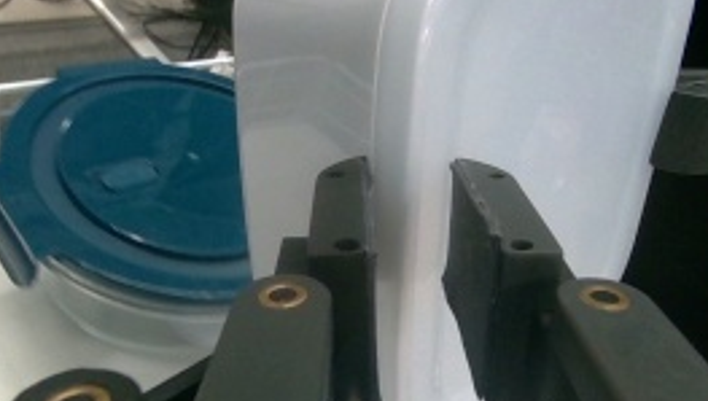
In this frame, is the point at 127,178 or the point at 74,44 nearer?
the point at 127,178

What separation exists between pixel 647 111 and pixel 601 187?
2.6 cm

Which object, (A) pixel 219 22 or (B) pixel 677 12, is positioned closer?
(B) pixel 677 12

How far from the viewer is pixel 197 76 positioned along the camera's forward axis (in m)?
0.31

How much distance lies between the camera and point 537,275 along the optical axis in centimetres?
8.1

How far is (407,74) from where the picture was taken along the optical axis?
0.367 ft

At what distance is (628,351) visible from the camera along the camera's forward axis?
0.209 ft

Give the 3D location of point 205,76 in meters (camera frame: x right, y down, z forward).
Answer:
(-0.077, -0.064, 0.310)

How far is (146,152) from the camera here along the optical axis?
260mm

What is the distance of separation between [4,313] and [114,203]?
0.256ft

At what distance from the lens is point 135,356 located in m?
0.26

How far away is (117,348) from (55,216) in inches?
2.76

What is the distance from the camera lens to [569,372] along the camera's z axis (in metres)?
0.07

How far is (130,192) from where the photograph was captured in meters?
0.24

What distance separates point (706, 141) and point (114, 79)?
0.25 metres

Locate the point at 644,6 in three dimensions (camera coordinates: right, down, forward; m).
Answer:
(0.081, -0.054, 0.161)

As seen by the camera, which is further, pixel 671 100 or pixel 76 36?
pixel 76 36

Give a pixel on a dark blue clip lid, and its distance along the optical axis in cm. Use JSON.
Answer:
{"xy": [125, 189], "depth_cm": 23.7}
